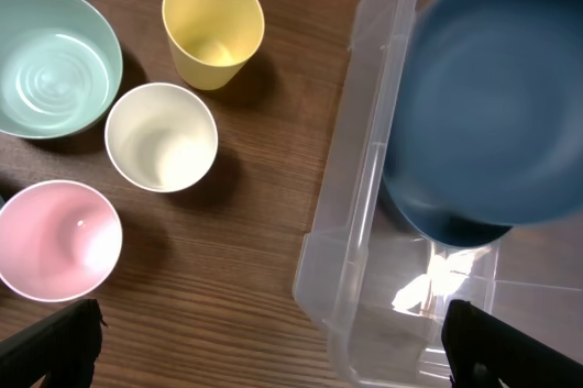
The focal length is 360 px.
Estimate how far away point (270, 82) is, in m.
0.363
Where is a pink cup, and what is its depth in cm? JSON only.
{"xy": [57, 232], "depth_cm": 29.5}
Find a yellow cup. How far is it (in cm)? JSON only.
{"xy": [213, 20], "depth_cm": 32.2}
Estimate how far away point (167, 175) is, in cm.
32.7
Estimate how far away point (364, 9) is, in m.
0.370
